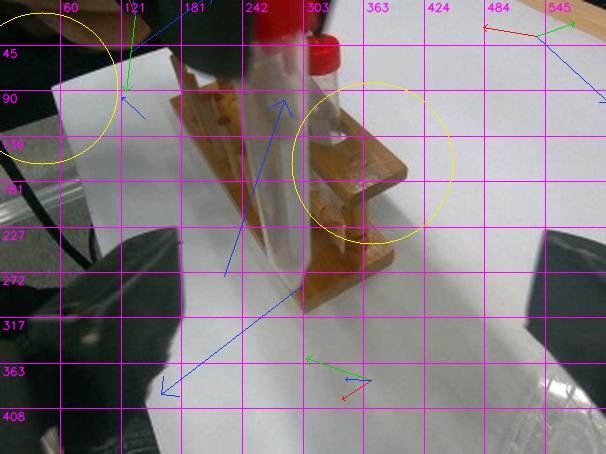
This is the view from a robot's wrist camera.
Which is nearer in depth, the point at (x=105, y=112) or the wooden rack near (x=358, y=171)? the wooden rack near (x=358, y=171)
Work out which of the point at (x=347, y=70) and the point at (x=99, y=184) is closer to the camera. the point at (x=99, y=184)
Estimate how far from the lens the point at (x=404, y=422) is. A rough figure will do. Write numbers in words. two hundred seven millimetres
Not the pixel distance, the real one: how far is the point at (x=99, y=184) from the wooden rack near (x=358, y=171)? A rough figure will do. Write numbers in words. two hundred thirty-three millimetres
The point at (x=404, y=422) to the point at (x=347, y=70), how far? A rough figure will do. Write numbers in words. three hundred twenty-one millimetres
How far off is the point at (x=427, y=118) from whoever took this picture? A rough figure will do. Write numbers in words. three hundred fifty-two millimetres
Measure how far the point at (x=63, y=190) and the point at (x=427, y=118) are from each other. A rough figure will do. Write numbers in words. one thousand two hundred fifteen millimetres
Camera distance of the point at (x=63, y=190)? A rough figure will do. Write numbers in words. one thousand two hundred forty-five millimetres
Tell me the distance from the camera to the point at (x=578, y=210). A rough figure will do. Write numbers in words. two hundred seventy-eight millimetres
